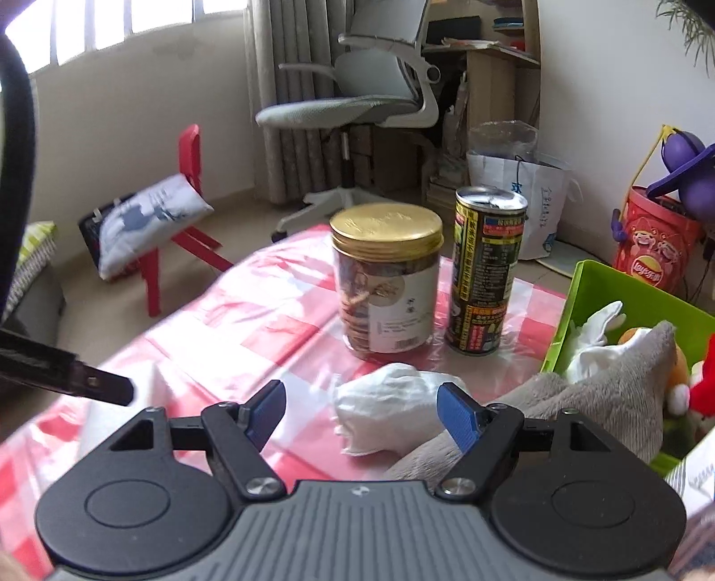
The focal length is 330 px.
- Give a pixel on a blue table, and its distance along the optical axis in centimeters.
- I can't spot any blue table.
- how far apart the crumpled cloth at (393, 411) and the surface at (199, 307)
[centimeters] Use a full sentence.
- The actual distance between the crumpled cloth at (393, 411) and the surface at (199, 307) is close to 26 centimeters.
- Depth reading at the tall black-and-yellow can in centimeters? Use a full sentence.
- The estimated depth of the tall black-and-yellow can from the camera is 22 centimeters.
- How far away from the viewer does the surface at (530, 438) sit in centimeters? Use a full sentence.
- In camera coordinates, the surface at (530, 438) has a depth of 8 centimeters.
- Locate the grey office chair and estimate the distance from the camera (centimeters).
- (358, 103), 79 centimeters
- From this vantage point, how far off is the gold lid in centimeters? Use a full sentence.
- The distance from the camera to the gold lid comes out to 23 centimeters.
